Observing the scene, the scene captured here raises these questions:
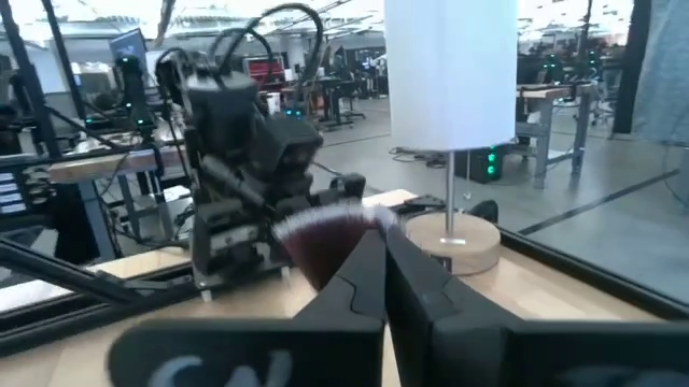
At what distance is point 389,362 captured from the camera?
0.363m

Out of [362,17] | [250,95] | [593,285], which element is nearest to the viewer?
[250,95]

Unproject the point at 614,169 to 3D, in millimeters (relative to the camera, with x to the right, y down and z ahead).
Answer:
(2880, -284, 3724)

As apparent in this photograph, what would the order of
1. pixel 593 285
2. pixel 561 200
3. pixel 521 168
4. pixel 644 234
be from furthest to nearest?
pixel 521 168 > pixel 561 200 > pixel 644 234 > pixel 593 285

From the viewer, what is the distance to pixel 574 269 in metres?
0.489

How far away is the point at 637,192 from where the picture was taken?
323.0 centimetres

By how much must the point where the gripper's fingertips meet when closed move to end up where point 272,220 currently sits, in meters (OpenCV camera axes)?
(-0.081, 0.006, 0.230)

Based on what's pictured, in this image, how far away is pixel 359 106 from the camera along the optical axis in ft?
16.084

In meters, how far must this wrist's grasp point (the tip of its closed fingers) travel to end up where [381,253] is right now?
0.022

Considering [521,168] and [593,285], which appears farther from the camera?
[521,168]

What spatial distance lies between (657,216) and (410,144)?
10.874ft

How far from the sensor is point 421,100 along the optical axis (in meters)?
0.421

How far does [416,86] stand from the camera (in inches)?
16.45

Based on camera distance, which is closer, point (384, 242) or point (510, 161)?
point (384, 242)

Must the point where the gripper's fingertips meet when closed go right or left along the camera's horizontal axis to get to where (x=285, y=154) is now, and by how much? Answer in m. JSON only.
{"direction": "left", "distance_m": 0.064}

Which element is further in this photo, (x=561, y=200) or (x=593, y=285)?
(x=561, y=200)

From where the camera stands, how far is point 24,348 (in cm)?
41.7

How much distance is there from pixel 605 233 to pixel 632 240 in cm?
16.2

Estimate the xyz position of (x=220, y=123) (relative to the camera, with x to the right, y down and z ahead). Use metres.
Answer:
(-0.121, -0.070, 0.335)

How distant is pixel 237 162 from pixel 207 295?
23.7cm

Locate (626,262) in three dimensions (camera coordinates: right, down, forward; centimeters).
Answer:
(173.1, 41.5, 214.2)

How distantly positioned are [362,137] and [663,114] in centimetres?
309.1

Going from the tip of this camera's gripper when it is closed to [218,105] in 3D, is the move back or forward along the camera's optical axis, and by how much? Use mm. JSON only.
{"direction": "forward", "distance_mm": 222}

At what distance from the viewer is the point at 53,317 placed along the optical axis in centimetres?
45.1

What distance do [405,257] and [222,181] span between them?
0.984ft

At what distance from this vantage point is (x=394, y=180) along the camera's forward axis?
3.359 m

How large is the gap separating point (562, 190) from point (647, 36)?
4.509 feet
